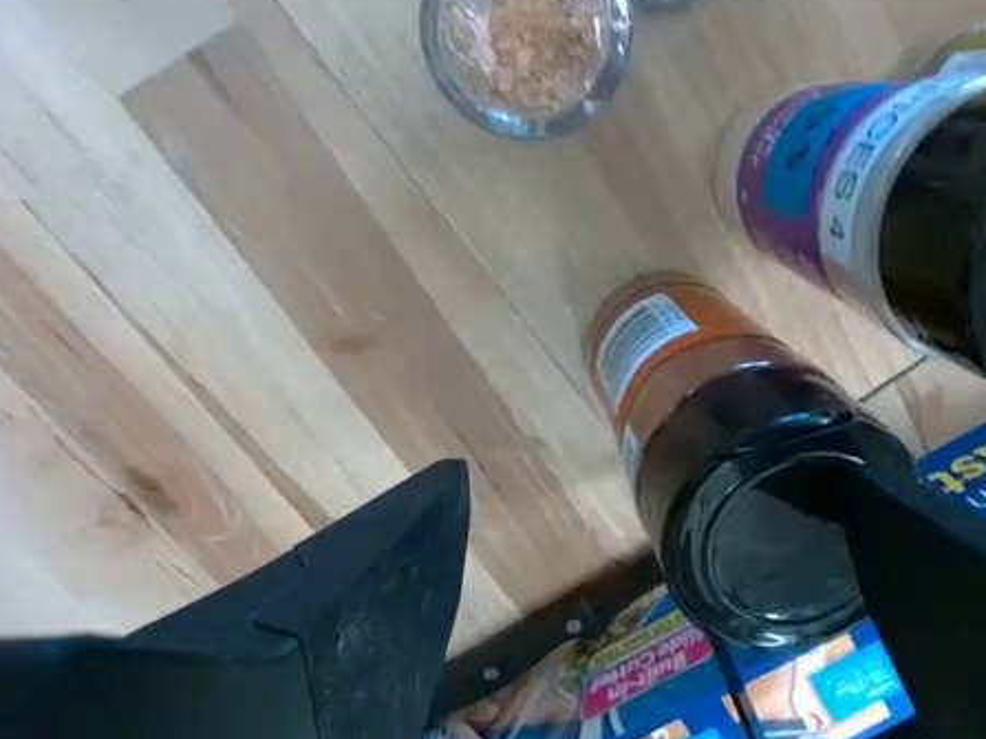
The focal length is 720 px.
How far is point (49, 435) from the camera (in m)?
0.241
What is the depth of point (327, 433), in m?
0.254
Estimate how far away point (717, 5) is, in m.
0.182
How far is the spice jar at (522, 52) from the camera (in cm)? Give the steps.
Actual span ≈ 3.7 cm
Opposite edges: (424, 52), (629, 52)
Span in the image = 629 - 424 = 205 px
Distance = focal length × actual span / span in the image = 720 × 3.7 / 205 = 13.0 cm
